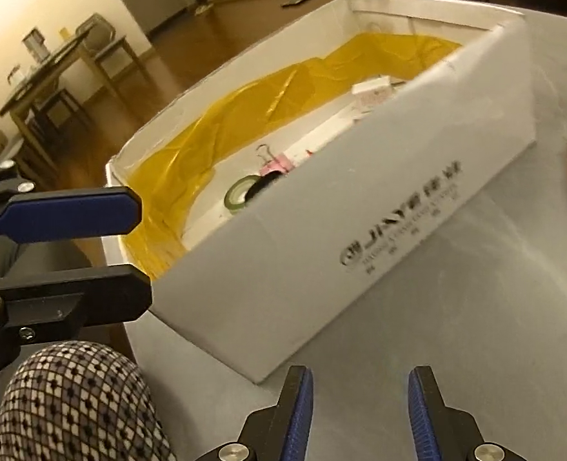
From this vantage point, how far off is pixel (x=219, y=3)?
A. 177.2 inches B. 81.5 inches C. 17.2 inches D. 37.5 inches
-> A
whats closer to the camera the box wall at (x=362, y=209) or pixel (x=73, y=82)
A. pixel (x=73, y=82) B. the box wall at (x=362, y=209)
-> B
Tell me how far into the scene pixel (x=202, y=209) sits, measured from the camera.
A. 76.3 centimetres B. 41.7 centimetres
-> B
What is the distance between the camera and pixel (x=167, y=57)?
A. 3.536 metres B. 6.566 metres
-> A
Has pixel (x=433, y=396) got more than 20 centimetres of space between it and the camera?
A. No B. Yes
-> A
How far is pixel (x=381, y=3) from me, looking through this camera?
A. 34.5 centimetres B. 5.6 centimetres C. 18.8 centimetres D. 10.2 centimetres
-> A
